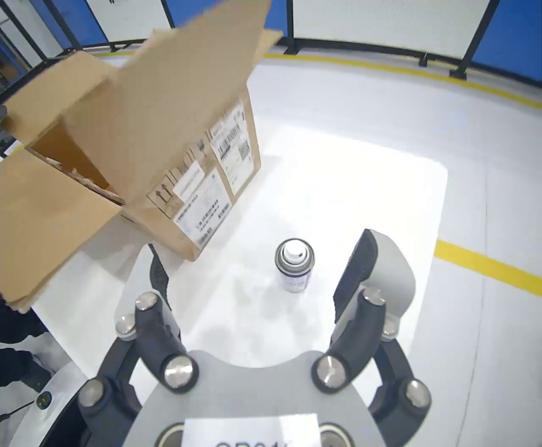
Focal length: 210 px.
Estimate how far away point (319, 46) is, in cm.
182.3
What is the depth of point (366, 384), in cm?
24.0
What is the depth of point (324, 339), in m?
0.27
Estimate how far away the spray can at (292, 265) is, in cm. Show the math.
Physical size ≈ 4.0 cm
Endpoints: (275, 265), (313, 265)
Apparent size = 313 − 275 = 38 px
Distance = focal length × physical size ÷ apparent size = 210 × 4.0 ÷ 38 = 22.1 cm
